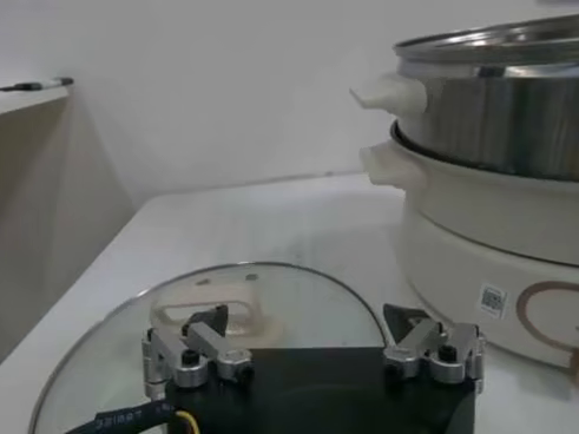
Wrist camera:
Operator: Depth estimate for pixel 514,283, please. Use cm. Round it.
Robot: Depth: 26 cm.
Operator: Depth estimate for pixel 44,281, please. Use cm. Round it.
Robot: Depth: 81 cm.
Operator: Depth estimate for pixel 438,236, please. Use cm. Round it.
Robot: Depth: 31 cm.
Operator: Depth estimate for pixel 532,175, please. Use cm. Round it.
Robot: Depth: 23 cm.
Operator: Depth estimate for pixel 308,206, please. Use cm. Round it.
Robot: Depth: 60 cm.
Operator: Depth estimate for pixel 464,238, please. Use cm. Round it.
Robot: Depth: 29 cm.
